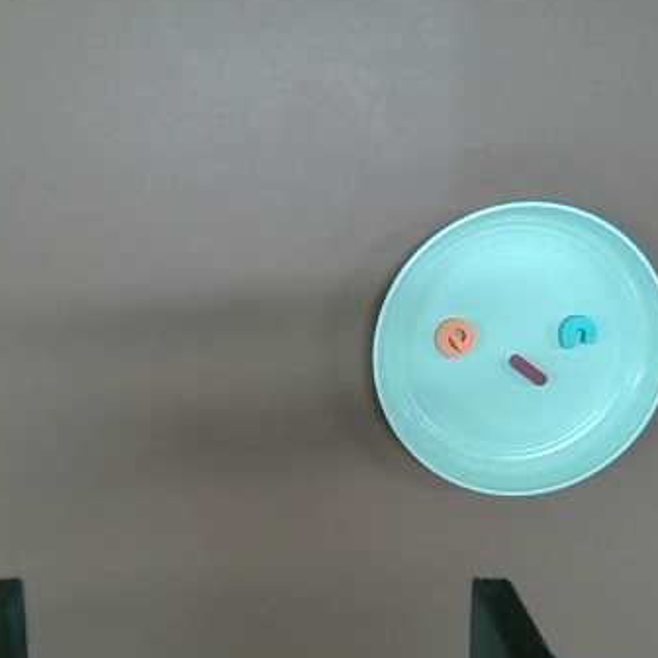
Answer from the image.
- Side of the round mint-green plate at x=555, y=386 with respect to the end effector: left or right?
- Right
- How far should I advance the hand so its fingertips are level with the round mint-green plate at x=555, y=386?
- 0.353 metres
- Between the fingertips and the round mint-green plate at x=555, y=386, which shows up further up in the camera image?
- The round mint-green plate at x=555, y=386
